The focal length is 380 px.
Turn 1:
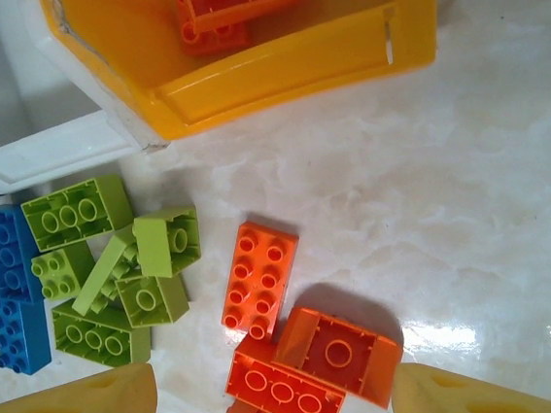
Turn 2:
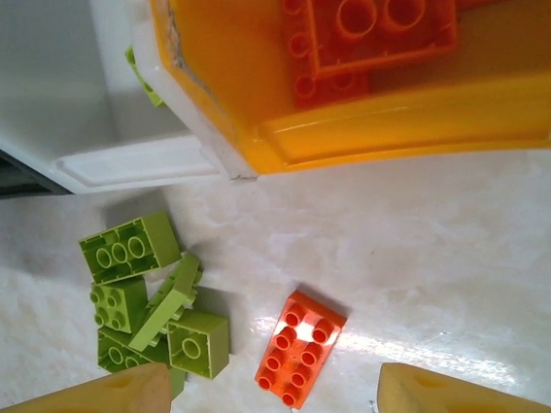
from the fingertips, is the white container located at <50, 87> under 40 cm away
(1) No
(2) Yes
(2)
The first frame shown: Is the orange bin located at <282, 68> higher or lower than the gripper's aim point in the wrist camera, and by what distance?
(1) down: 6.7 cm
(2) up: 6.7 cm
(2)
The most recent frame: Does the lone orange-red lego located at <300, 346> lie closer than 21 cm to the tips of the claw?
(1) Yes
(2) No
(1)
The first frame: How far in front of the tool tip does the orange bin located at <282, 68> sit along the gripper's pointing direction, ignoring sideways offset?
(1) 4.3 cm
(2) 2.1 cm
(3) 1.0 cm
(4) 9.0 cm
(4)
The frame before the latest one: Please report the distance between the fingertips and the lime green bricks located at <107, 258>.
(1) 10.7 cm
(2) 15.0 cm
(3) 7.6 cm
(2)
